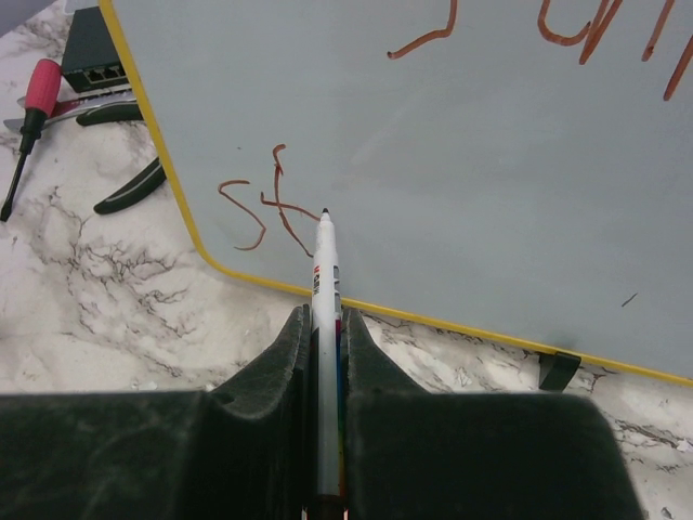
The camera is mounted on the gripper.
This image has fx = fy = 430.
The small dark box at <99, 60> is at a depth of 15.7 in.
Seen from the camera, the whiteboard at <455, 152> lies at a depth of 6.8 in.
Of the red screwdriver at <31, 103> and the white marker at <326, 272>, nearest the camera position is the white marker.
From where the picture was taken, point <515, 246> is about 7.9 in away.
